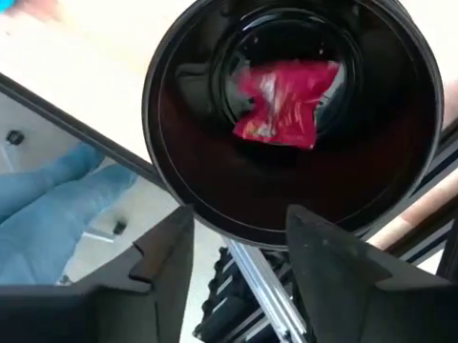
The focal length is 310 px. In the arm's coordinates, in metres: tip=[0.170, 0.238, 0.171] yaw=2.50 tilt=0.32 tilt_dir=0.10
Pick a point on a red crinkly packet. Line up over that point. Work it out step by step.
Red crinkly packet: pixel (282, 103)
Going straight down, the gripper lands at: (282, 84)
Offset right in the picture ≈ 0.002 m
Offset up in the picture ≈ -0.012 m
Picture right, in the arm's axes = (cos(yaw), sin(yaw)) = (cos(2.50), sin(2.50)) = (-0.801, 0.598)
Picture up, in the arm's axes = (-sin(yaw), cos(yaw)) = (-0.598, -0.801)
Move = offset right · picture right + offset up · picture up = 0.002 · (-0.801, 0.598) + (-0.012) · (-0.598, -0.801) = (0.006, 0.011) m
Target = tip + move = (0.170, 0.238) + (0.006, 0.011) = (0.176, 0.249) m
Distance to move = √(0.006² + 0.011²) = 0.013 m
Lined up before the move (within 0.02 m)? 0.013 < 0.02, so yes
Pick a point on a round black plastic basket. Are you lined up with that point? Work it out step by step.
Round black plastic basket: pixel (411, 151)
Going straight down, the gripper lands at: (282, 84)
Offset right in the picture ≈ 0.072 m
Offset up in the picture ≈ -0.003 m
Picture right, in the arm's axes = (cos(yaw), sin(yaw)) = (cos(2.50), sin(2.50)) = (-0.801, 0.598)
Picture up, in the arm's axes = (-sin(yaw), cos(yaw)) = (-0.598, -0.801)
Move = offset right · picture right + offset up · picture up = 0.072 · (-0.801, 0.598) + (-0.003) · (-0.598, -0.801) = (-0.056, 0.045) m
Target = tip + move = (0.170, 0.238) + (-0.056, 0.045) = (0.114, 0.283) m
Distance to move = √((-0.056)² + 0.045²) = 0.072 m
Lined up (within 0.02 m)? 0.072 ≥ 0.02, so no
